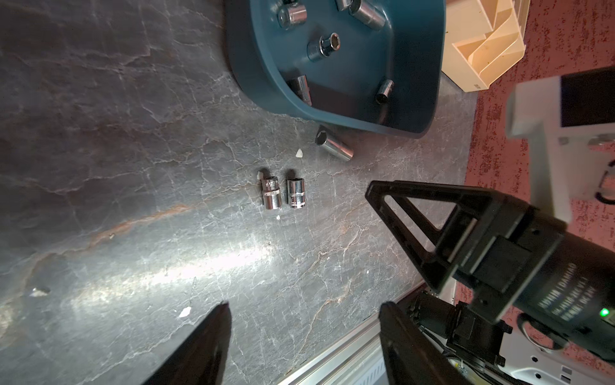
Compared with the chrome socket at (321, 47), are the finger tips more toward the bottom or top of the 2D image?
The finger tips are nearer the bottom of the 2D image than the chrome socket at (321, 47).
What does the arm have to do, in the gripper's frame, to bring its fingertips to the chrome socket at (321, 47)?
You'd move 1.5 cm right, 10.8 cm up and 16.4 cm forward.
